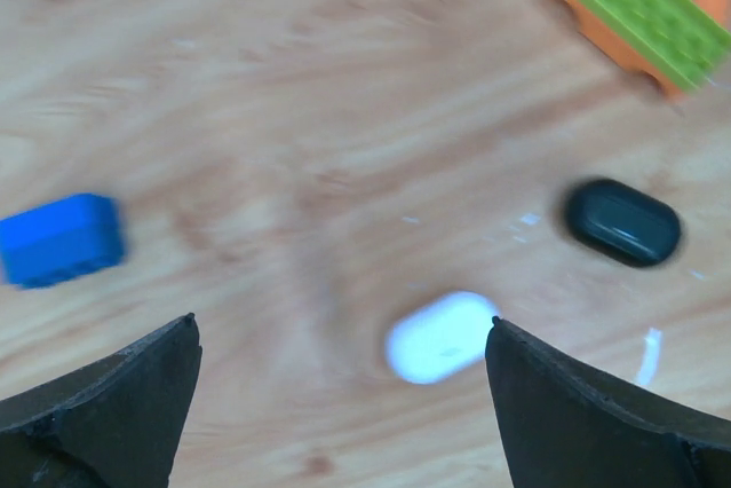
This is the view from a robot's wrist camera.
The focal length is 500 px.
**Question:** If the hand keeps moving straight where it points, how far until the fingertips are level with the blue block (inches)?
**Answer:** 4.5

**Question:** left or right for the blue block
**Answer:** left

